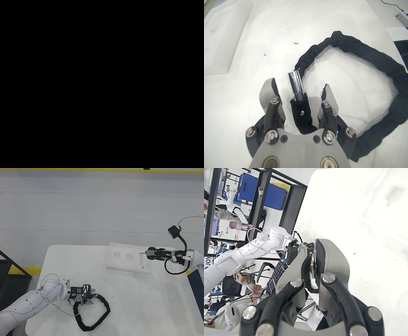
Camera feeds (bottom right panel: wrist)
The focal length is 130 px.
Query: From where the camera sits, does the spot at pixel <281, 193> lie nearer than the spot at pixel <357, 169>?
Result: no
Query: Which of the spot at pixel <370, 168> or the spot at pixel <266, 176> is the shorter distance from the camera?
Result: the spot at pixel <370, 168>
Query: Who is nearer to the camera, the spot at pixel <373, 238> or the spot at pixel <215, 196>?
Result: the spot at pixel <373, 238>
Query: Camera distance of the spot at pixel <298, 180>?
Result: 212.0 centimetres
